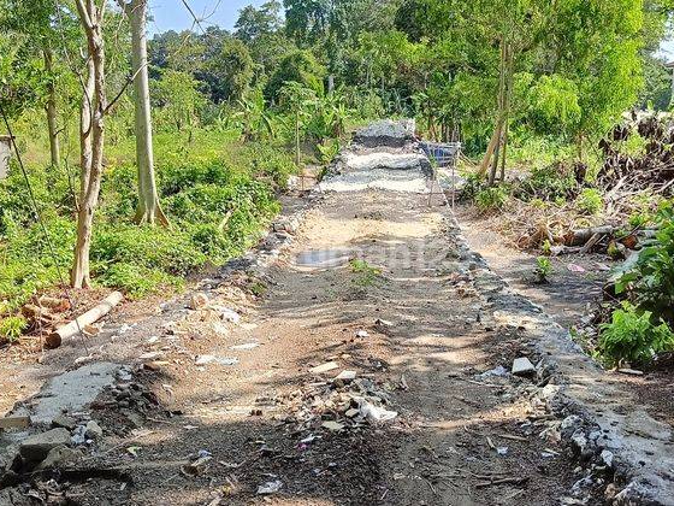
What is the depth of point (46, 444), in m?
4.191
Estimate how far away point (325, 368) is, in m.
5.984
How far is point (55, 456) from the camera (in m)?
4.207
